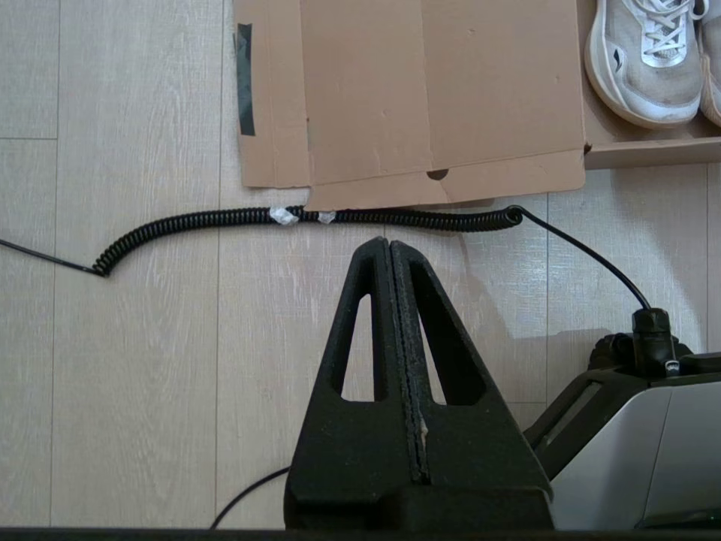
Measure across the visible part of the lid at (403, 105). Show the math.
Actual span ~ 39.6 cm
Edges: (237, 105), (583, 105)
Apparent span = 583 - 237 = 346 px
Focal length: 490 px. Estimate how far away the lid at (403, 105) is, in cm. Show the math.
Distance from the camera = focal length * actual span / apparent span = 490 * 39.6 / 346 = 56.1 cm
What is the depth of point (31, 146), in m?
0.606
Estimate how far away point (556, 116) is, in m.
0.501
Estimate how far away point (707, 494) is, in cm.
35.5
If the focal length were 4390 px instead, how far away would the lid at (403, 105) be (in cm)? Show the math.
Distance from the camera = focal length * actual span / apparent span = 4390 * 39.6 / 346 = 502.4 cm
